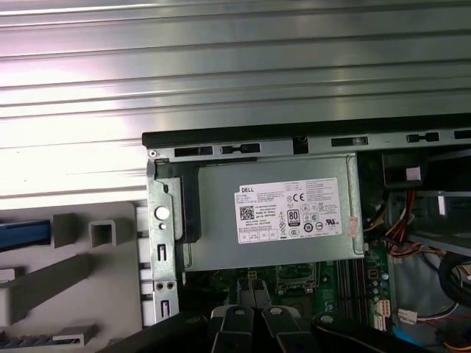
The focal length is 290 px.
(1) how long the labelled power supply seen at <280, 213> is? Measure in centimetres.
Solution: 13.7
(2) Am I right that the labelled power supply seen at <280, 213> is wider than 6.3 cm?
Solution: Yes.
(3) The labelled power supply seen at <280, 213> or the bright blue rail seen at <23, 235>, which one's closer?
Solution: labelled power supply
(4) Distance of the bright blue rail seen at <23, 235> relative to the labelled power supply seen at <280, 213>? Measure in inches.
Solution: 10.1
